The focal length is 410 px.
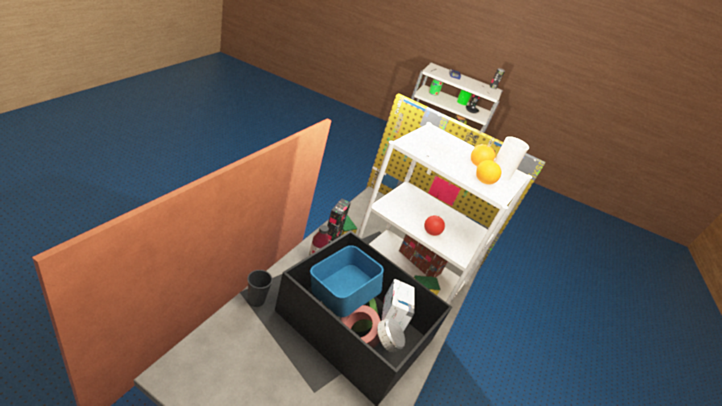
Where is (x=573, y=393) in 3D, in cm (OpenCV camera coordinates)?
(104.8, 94.1, 201.0)

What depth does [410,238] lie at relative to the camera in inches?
59.01

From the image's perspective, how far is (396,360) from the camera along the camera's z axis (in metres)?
1.192

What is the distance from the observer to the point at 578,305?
8.360 ft

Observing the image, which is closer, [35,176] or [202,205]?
[202,205]

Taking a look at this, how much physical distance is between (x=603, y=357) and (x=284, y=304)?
6.499 feet

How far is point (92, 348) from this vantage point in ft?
3.999

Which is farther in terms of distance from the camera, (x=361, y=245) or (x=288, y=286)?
(x=361, y=245)

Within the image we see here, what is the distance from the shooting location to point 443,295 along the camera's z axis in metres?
1.438

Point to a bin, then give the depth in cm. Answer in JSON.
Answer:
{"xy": [346, 280], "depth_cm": 122.0}

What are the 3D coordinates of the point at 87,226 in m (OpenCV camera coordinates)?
(-1.376, 0.120, 2.048)

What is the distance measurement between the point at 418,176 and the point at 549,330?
130.6 centimetres

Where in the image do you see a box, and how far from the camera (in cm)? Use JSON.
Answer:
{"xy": [338, 219], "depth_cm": 140.4}

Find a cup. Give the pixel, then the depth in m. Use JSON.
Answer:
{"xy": [259, 281], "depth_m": 1.224}

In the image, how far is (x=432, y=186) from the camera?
173.0 centimetres

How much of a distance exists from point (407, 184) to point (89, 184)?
1.867 meters

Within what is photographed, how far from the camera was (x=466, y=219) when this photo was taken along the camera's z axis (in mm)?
1415

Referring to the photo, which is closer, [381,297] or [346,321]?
[346,321]

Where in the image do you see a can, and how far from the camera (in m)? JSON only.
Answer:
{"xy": [391, 335], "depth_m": 1.050}

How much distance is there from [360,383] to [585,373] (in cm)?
163.4

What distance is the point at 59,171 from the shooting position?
2305mm
